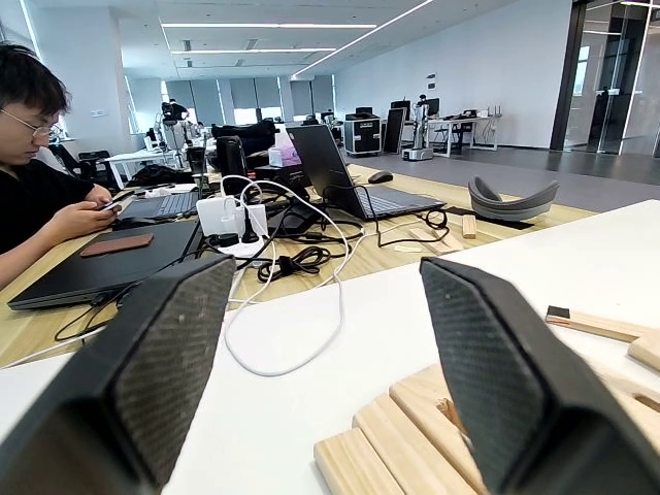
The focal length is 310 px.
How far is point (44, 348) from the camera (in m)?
0.39
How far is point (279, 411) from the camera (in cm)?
27.0
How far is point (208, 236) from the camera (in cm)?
64.6
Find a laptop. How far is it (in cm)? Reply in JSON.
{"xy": [80, 278], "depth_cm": 51.5}
